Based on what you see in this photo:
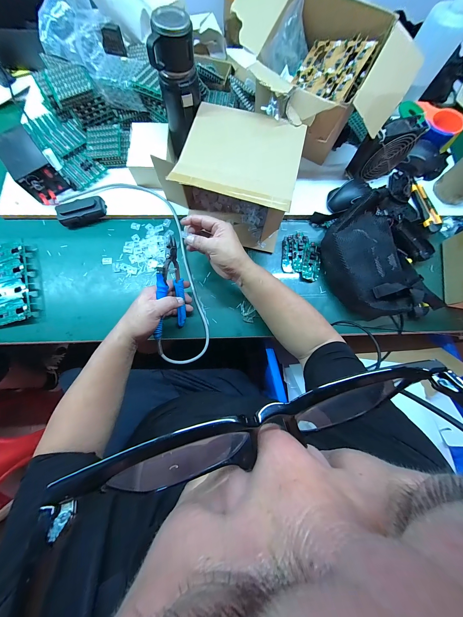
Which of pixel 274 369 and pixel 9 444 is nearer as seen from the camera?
pixel 274 369

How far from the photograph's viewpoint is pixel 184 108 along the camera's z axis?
43.7 centimetres

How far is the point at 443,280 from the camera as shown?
1.684 ft

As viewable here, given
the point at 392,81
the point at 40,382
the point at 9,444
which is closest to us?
the point at 392,81

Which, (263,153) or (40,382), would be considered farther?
(40,382)

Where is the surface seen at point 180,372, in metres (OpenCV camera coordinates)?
(-0.145, 0.182, 0.615)

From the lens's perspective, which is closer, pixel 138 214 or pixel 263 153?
pixel 263 153

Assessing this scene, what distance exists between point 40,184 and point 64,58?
278mm

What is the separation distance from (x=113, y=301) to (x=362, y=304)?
1.797 ft

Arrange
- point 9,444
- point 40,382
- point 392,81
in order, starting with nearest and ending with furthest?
point 392,81, point 9,444, point 40,382

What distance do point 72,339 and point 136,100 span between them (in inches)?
23.09

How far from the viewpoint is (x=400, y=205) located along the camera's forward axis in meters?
0.540

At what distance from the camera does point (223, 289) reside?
0.507 meters

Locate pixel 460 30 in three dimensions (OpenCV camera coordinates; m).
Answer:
(0.513, -0.624, 0.485)

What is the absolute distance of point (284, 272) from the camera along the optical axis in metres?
0.517

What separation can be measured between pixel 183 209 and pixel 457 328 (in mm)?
692

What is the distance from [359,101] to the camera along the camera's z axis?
16.27 inches

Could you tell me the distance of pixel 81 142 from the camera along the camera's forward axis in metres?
0.543

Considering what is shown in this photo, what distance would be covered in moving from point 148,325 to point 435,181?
0.790 meters

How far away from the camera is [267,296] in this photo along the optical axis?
16.19 inches

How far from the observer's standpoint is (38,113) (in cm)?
60.1

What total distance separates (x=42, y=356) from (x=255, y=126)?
4.327 feet

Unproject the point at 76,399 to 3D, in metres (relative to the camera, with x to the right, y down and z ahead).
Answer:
(-0.247, 0.145, 0.345)
